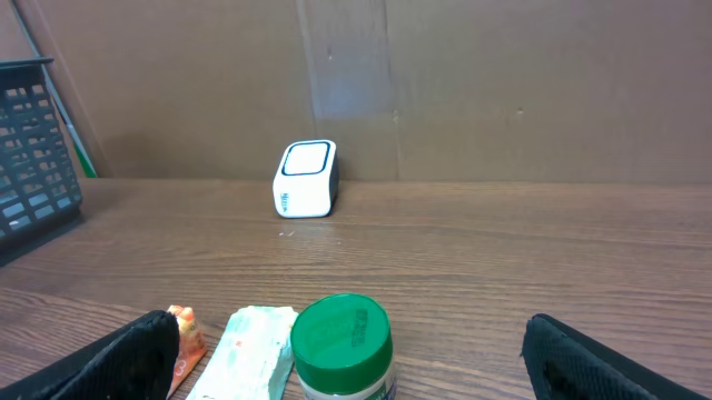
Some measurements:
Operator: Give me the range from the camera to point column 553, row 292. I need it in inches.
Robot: 13.9 inches
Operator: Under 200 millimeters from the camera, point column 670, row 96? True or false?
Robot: false
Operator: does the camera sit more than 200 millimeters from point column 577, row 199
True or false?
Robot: true
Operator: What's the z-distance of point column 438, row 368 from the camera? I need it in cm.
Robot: 29.3 centimeters
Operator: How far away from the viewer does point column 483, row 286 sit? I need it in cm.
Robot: 37.3 centimeters
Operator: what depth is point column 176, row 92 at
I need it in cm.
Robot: 74.4 centimeters
